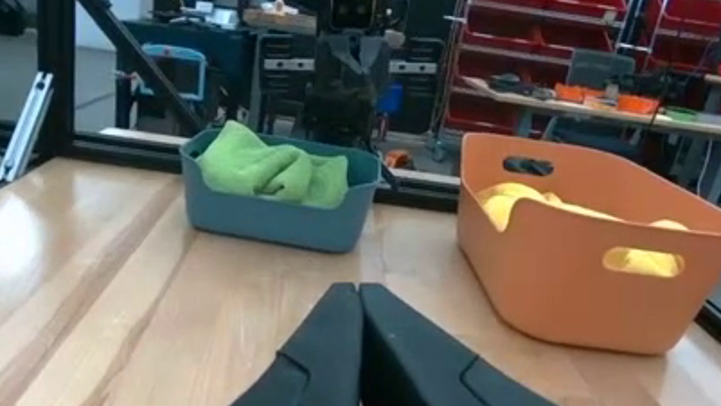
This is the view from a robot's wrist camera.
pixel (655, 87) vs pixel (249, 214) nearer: pixel (249, 214)
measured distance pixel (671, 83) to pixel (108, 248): 3607 millimeters
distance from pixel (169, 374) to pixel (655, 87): 3516 millimeters
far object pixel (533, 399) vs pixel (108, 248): pixel (108, 248)
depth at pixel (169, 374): 360 millimeters
